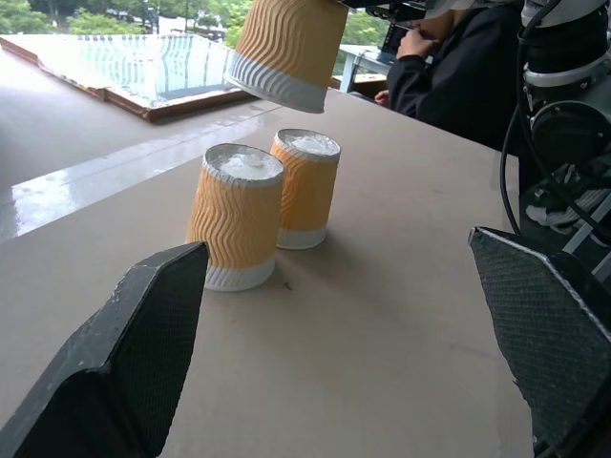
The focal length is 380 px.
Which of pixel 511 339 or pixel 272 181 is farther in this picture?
pixel 272 181

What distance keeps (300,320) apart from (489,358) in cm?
13.9

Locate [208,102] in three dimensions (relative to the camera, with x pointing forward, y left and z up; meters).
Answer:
(0.551, 0.142, 0.189)

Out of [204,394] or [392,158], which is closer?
[204,394]

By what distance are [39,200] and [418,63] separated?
2.699ft

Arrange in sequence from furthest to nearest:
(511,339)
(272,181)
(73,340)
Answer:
1. (272,181)
2. (511,339)
3. (73,340)

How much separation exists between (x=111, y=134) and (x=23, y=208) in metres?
0.163

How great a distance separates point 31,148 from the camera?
1.183 ft

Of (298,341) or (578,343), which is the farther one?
(298,341)

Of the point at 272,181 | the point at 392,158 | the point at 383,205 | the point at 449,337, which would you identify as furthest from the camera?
the point at 392,158

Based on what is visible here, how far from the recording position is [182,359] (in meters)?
0.083

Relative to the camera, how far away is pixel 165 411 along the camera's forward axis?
0.073 m

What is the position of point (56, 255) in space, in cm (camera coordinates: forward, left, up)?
(25.5, 17.0, -1.6)

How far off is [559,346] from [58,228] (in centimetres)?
31.1

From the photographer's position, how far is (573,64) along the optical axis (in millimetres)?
309

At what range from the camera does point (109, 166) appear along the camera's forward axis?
365 mm

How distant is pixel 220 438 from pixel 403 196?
34.4 centimetres

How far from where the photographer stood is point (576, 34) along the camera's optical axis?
0.298 metres

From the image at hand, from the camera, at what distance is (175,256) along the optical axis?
0.082m

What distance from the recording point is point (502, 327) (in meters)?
0.087

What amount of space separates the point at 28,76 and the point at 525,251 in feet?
2.090

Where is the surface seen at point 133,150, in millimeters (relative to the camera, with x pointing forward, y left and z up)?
(402, 185, 87)

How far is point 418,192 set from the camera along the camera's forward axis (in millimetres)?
473
